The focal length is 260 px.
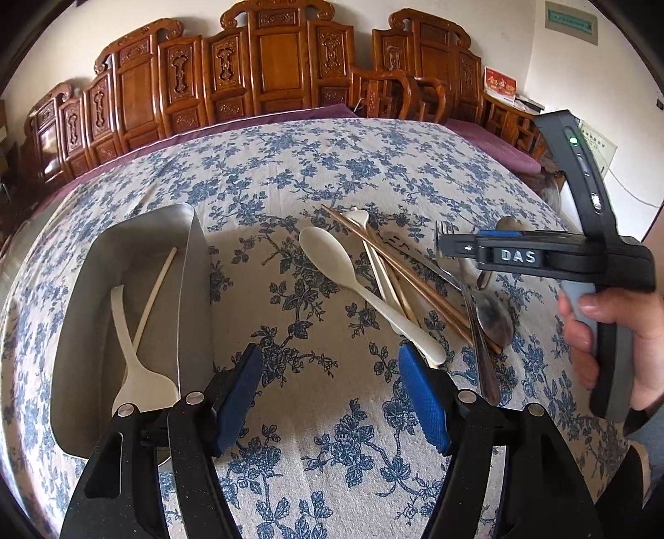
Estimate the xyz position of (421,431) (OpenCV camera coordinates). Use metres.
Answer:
(0.058, 0.096, 0.136)

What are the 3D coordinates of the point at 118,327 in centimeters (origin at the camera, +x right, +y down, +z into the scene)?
(-16.7, 3.6, 14.7)

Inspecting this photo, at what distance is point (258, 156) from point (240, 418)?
39.4 centimetres

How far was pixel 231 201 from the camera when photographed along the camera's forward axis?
284mm

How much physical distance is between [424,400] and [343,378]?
8.5 cm

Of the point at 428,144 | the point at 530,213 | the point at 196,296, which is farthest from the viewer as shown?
the point at 428,144

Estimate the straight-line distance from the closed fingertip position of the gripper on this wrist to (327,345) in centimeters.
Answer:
4.6

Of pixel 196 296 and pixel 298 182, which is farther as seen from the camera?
pixel 298 182

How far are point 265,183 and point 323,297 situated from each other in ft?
0.645

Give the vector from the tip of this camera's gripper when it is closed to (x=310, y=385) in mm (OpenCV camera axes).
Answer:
(-13, 32, 26)

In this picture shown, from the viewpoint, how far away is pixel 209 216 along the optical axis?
0.265 meters

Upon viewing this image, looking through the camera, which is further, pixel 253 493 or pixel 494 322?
pixel 494 322

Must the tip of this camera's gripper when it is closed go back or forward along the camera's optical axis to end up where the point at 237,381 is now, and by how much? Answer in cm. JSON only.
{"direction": "back", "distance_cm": 4.6}

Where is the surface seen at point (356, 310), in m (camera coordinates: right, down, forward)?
(0.019, 0.022, 0.193)

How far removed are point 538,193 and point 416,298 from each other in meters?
1.230

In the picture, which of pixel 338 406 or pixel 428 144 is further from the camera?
pixel 428 144

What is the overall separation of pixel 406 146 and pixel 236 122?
0.797 m

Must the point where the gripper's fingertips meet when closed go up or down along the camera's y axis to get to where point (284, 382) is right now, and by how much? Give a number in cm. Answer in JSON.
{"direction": "down", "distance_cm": 3.1}

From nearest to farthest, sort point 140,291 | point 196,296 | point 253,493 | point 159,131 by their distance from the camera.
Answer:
point 253,493 → point 196,296 → point 140,291 → point 159,131

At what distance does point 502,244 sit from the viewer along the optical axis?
0.123 metres

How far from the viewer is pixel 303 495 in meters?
0.110

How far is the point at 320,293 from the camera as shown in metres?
0.203

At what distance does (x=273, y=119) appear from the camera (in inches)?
33.75

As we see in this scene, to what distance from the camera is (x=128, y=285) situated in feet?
0.644

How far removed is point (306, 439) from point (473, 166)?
0.500 metres

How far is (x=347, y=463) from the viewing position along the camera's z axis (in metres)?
0.125

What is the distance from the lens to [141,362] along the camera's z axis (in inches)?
6.05
